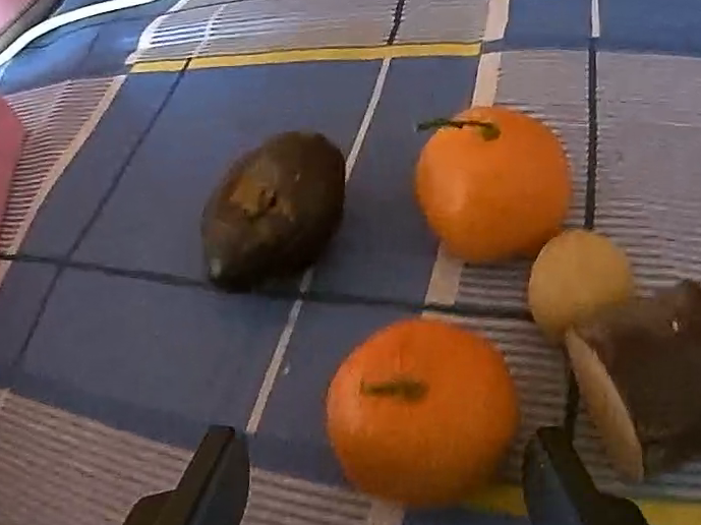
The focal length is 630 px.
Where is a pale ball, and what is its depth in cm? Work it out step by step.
Pixel: (578, 280)
Edge pixels: (528, 305), (622, 250)
Size in the image = sqrt((622 - 528)**2 + (305 - 250)**2) = 109 px
True size ~ 2.5 cm
Depth = focal length * true size / size in the image = 630 * 2.5 / 109 = 14.4 cm
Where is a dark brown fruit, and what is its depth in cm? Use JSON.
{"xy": [275, 224], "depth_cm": 16.0}
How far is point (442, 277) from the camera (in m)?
0.168
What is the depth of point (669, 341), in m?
0.106
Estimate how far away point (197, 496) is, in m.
0.089
